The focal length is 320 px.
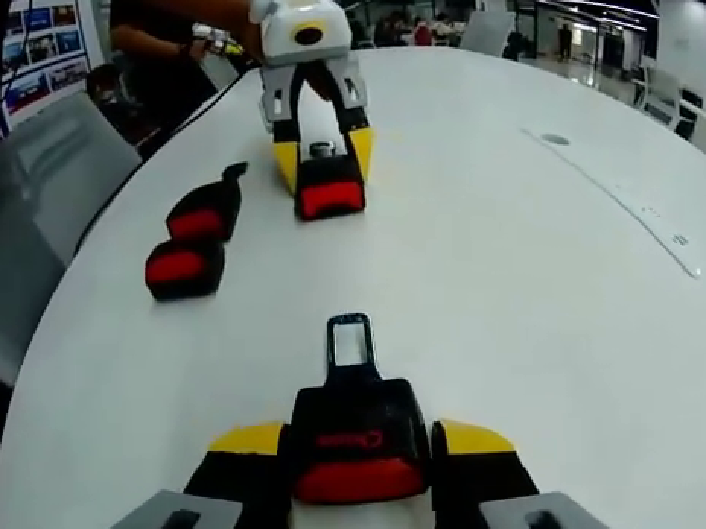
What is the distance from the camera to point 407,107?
0.472 meters

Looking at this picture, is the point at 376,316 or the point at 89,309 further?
the point at 89,309

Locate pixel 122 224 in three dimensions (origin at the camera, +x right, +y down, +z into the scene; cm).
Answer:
(-26.6, -5.1, 30.2)

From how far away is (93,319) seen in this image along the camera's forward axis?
190 millimetres

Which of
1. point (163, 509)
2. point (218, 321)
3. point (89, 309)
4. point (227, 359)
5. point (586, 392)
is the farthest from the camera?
point (89, 309)

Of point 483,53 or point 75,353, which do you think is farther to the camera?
point 483,53

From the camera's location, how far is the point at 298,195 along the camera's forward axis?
0.233m

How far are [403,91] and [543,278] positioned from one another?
0.514 metres

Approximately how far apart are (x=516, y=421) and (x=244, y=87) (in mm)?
1093

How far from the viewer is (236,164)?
1.147 feet

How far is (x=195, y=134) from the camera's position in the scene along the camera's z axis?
53.4 centimetres

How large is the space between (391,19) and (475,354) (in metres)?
6.030

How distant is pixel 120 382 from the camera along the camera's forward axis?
0.485ft

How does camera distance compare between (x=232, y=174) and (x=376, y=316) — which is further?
(x=232, y=174)

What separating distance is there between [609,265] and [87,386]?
0.366 metres

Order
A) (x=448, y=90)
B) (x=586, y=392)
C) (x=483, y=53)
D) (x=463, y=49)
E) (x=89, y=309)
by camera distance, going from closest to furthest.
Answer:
(x=586, y=392), (x=89, y=309), (x=448, y=90), (x=483, y=53), (x=463, y=49)

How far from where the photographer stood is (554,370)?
0.130 metres

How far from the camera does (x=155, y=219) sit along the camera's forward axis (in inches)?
11.49

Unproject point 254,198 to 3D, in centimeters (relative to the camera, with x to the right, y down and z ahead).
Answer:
(-9.1, -6.3, 28.7)

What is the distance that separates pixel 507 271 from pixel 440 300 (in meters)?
0.051

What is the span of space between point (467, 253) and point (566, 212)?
11.6 cm

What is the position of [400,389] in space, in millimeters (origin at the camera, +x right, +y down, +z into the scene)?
(18, 46, 112)

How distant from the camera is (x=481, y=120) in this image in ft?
1.332
